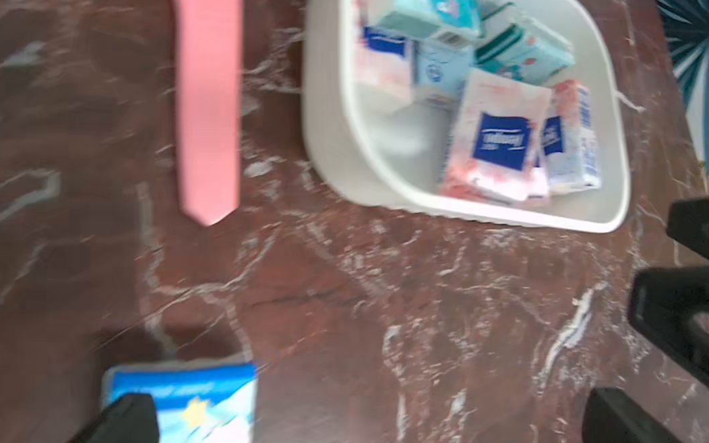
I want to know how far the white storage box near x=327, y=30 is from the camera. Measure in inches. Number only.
8.1

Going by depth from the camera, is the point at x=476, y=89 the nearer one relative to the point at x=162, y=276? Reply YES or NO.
NO

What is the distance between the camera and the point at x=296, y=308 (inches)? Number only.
9.3

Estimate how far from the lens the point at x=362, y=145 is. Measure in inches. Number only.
7.5

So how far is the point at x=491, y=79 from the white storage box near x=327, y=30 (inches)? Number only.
4.3

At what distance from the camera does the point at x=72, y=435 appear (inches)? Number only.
7.2

